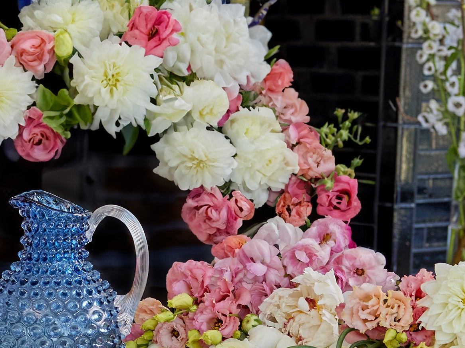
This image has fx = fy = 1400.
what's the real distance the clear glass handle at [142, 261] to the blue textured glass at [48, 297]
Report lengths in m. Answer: 0.16 metres
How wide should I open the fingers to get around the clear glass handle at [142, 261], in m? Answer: 0.08 metres
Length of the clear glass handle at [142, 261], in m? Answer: 0.16 metres
